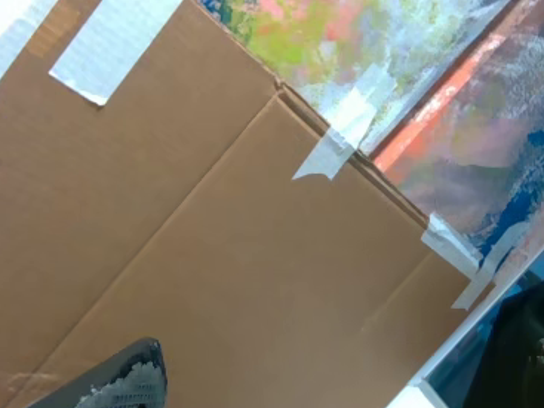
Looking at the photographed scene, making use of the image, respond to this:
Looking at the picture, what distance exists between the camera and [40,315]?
1.717 ft

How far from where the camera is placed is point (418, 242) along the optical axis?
693mm

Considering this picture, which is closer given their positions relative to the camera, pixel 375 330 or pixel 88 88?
pixel 88 88

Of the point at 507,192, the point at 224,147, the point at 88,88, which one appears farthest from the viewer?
the point at 507,192

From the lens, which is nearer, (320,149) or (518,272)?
(320,149)

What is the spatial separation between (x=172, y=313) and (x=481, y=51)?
49.4 centimetres

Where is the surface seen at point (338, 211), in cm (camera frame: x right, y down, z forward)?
(8.6, 0.9, 60.6)

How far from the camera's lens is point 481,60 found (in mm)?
578

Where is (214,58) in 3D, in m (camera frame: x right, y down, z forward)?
(-0.052, -0.135, 0.456)

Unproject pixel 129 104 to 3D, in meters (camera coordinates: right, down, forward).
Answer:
(-0.124, -0.089, 0.450)

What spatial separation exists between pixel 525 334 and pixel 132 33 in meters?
0.888

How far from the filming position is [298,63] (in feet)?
1.622

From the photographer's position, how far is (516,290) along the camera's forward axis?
91.0 centimetres

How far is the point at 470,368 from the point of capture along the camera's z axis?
901 mm

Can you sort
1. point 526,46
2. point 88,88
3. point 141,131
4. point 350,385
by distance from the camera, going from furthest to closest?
1. point 350,385
2. point 526,46
3. point 141,131
4. point 88,88

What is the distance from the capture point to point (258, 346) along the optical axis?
67.1cm

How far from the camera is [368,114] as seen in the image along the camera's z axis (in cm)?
55.6

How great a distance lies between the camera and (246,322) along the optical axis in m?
0.642

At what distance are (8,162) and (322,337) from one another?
0.469 m

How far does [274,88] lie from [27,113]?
0.218 meters

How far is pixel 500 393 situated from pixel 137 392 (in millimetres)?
944

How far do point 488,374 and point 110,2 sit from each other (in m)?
0.876

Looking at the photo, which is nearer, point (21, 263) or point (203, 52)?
point (203, 52)
